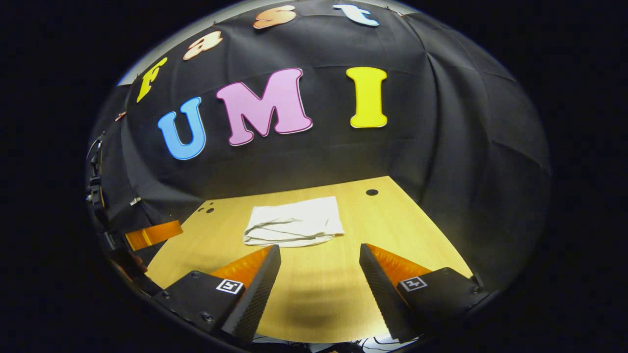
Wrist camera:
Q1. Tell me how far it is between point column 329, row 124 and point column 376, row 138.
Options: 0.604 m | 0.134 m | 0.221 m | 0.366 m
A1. 0.221 m

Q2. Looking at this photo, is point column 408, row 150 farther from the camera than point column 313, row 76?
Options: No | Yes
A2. Yes

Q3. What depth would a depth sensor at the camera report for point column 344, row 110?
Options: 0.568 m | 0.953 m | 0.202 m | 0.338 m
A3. 0.568 m

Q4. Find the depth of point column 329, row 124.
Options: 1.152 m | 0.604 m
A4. 0.604 m

